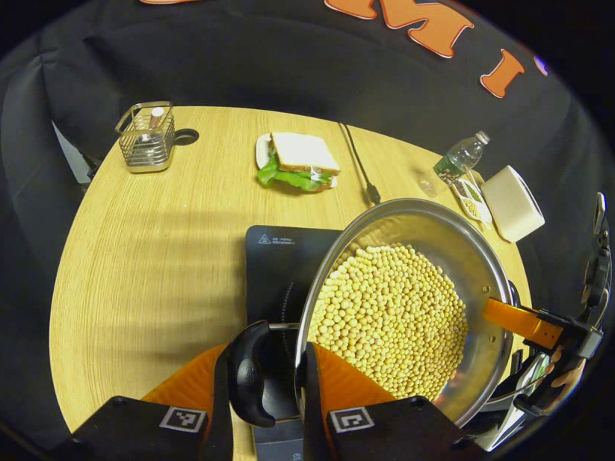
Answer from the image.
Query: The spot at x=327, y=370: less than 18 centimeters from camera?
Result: yes
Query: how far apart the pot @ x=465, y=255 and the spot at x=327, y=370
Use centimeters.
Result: about 19 centimeters
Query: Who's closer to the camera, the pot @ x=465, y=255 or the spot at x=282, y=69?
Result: the pot @ x=465, y=255
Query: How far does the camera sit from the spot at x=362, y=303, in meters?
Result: about 0.18 meters
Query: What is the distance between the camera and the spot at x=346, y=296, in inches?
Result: about 7 inches
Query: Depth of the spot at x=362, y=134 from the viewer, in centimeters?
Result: about 54 centimeters
